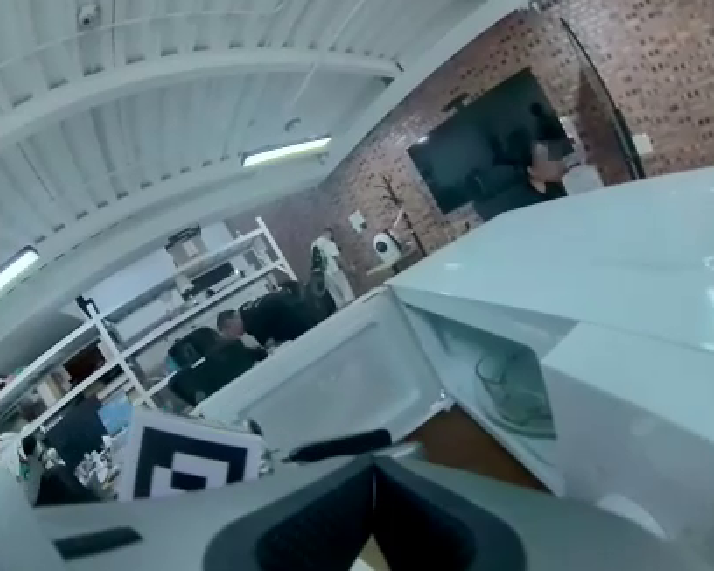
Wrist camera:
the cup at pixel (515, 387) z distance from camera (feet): 1.0
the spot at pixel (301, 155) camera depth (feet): 12.7
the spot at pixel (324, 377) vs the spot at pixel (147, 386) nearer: spot at pixel (324, 377)
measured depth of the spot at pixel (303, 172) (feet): 13.1
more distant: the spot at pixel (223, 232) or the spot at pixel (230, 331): spot at pixel (223, 232)
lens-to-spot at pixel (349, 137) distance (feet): 12.1
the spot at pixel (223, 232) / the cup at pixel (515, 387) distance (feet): 12.9
